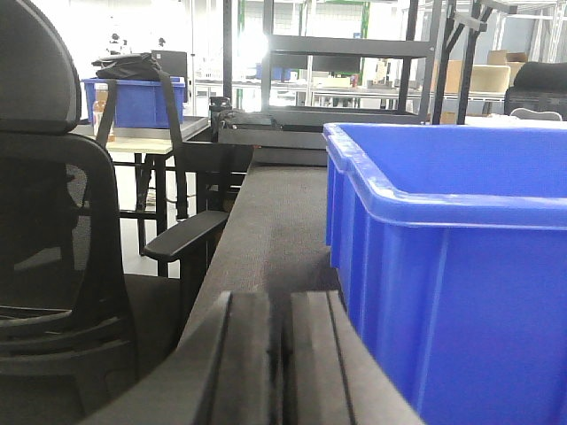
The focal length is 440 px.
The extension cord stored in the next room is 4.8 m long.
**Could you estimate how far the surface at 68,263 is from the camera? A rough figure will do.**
approx. 78 cm

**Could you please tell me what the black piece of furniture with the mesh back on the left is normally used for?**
Sitting on

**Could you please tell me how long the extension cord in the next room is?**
4.8 m

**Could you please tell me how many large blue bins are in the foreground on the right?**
One

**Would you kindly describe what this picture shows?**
A cluttered indoor workspace with a large open blue bin on a dark surface, a black mesh-backed chair on the left, and tables and metal frames in the background.

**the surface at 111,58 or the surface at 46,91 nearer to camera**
the surface at 46,91

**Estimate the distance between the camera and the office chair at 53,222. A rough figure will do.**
approx. 77 cm

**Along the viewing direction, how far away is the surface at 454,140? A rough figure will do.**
approx. 55 cm

